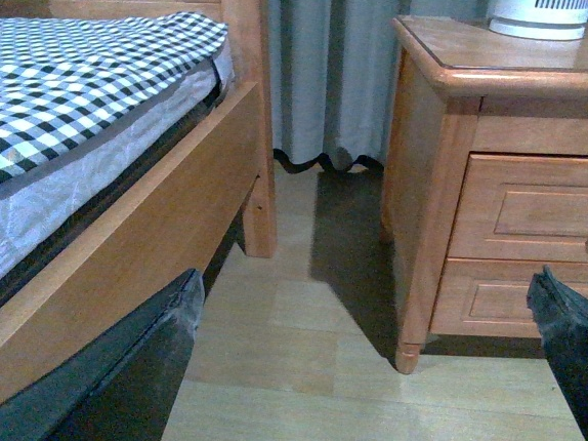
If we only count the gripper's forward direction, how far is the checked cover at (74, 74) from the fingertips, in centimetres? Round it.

28 centimetres.

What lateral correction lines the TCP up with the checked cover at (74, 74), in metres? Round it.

Left by 0.22 metres.

